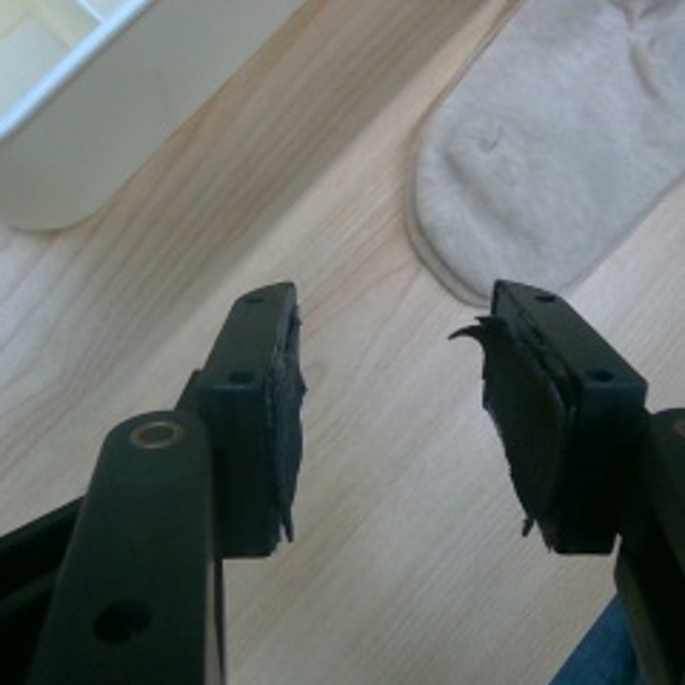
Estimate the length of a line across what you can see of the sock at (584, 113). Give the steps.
Actual size ≈ 8.1 cm
Edge pixels: (495, 39), (668, 183)
Size in the image = √((668 - 495)² + (183 - 39)²) = 225 px
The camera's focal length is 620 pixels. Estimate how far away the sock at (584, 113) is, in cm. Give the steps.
Distance from the camera = focal length · actual size / size in the image = 620 · 8.1 / 225 = 22.3 cm
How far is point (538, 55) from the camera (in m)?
0.218
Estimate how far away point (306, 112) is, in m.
0.207
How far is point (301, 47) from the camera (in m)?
0.208
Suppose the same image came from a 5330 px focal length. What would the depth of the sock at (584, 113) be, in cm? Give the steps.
Distance from the camera = focal length · actual size / size in the image = 5330 · 8.1 / 225 = 191.9 cm
